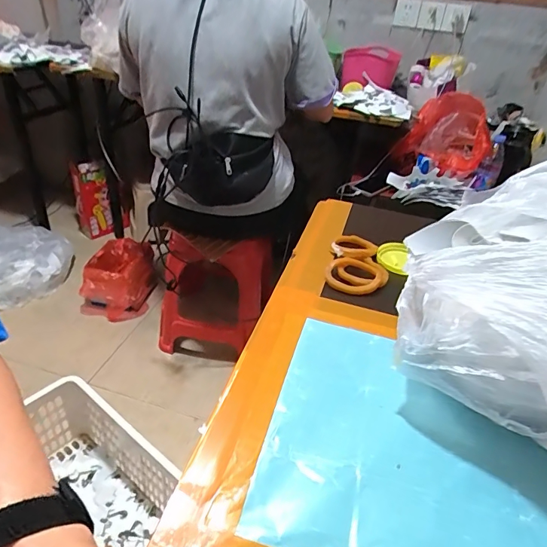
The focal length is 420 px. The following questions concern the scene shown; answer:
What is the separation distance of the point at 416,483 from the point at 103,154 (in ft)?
6.113

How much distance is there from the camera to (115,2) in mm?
1406

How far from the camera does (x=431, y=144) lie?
1370 millimetres

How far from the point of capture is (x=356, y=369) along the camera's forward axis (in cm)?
39.0

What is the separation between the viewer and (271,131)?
3.469ft

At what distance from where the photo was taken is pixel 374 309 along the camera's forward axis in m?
0.468

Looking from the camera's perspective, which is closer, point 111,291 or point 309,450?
point 309,450

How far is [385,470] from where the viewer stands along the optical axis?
12.07 inches

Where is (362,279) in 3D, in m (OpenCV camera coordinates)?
(0.106, 0.008, 0.501)

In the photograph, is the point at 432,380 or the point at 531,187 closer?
the point at 432,380

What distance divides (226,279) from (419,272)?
3.037 ft

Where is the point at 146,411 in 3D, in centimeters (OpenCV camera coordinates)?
(-36.9, 40.2, 122.9)

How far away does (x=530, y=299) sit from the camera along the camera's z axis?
0.940 feet

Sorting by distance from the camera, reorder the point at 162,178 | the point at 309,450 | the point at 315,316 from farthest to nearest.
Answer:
1. the point at 162,178
2. the point at 315,316
3. the point at 309,450

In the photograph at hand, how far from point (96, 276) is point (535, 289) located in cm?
139.1

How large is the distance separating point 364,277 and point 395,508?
0.269 m

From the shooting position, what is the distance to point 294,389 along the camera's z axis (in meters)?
0.367

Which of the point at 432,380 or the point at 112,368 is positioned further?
the point at 112,368

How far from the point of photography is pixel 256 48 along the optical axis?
2.909 feet

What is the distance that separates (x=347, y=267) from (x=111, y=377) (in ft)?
3.582

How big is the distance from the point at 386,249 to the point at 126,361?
3.591ft

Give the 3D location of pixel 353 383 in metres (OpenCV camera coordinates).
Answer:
(0.072, 0.098, 0.377)

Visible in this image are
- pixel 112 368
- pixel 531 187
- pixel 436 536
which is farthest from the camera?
pixel 112 368
